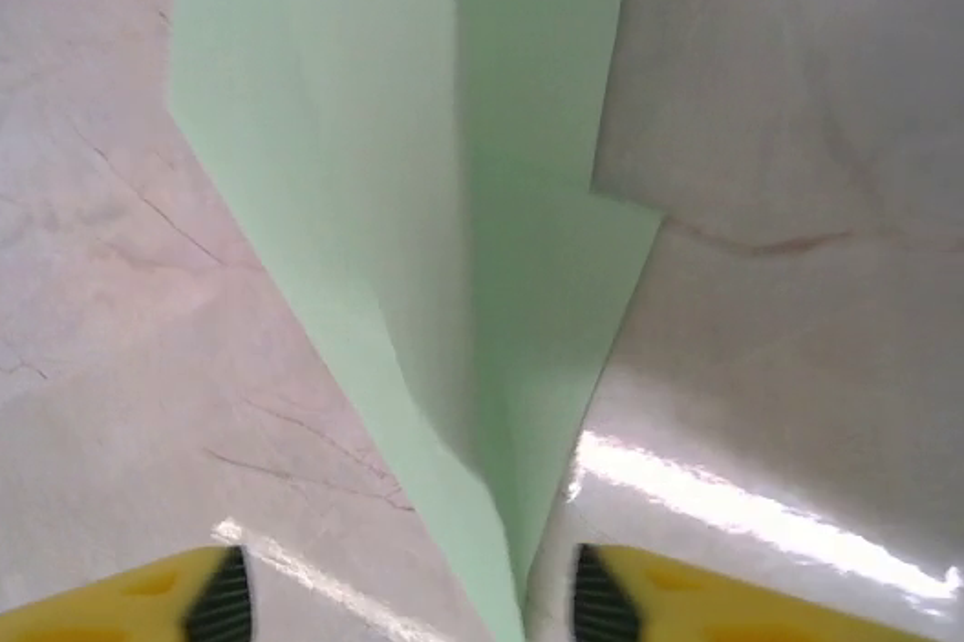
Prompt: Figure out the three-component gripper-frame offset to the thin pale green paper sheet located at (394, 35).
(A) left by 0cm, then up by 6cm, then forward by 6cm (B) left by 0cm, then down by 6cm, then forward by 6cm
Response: A

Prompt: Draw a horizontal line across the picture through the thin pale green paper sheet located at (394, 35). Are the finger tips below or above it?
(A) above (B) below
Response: B

